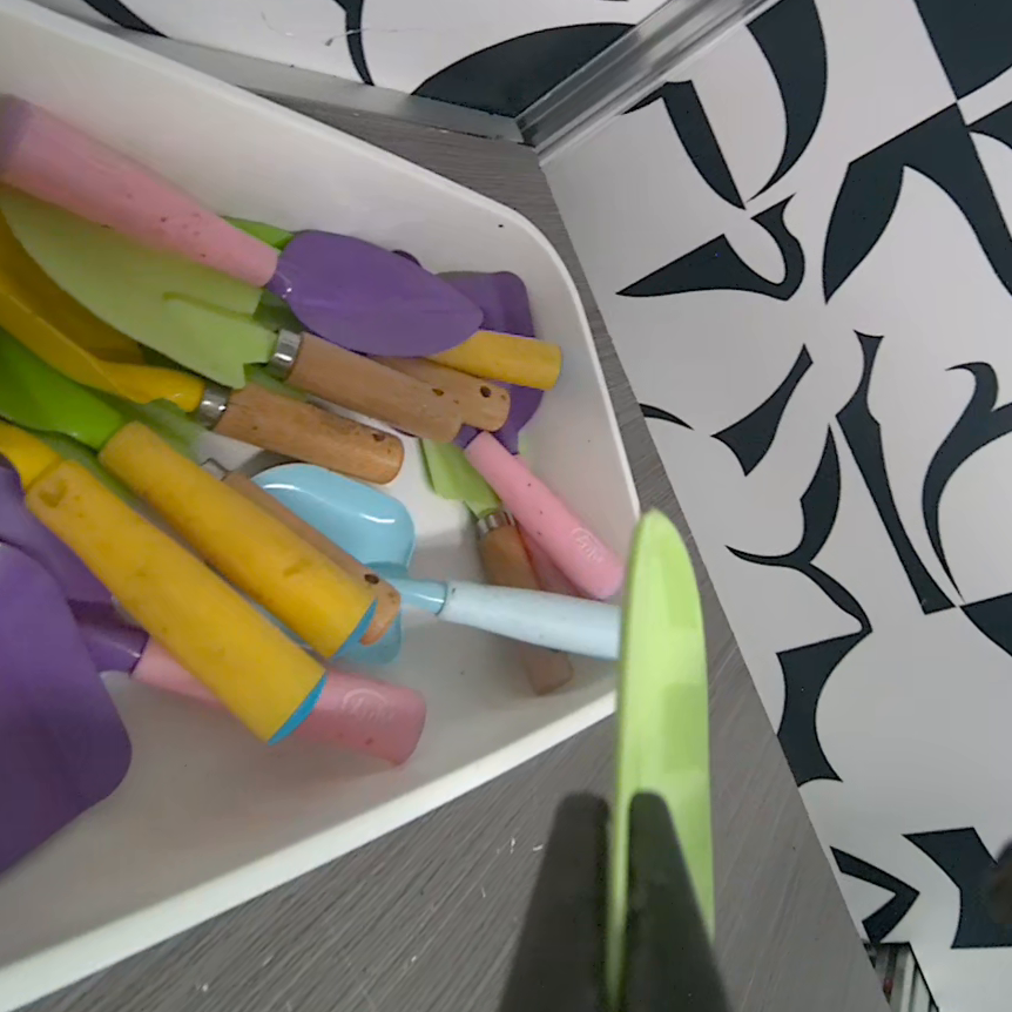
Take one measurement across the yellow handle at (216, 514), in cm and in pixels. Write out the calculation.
Physical size ~ 9.5 cm
Endpoints: (117, 431), (356, 631)
Size in pixels = sqrt((356 - 117)**2 + (631 - 431)**2) = 312 px
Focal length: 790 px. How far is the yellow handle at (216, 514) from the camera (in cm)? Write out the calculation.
Depth = focal length * physical size / size in pixels = 790 * 9.5 / 312 = 24.1 cm
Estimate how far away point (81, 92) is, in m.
0.260
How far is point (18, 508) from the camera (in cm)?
22.4
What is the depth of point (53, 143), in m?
0.249
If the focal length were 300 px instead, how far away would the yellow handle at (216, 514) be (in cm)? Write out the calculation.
Depth = focal length * physical size / size in pixels = 300 * 9.5 / 312 = 9.1 cm
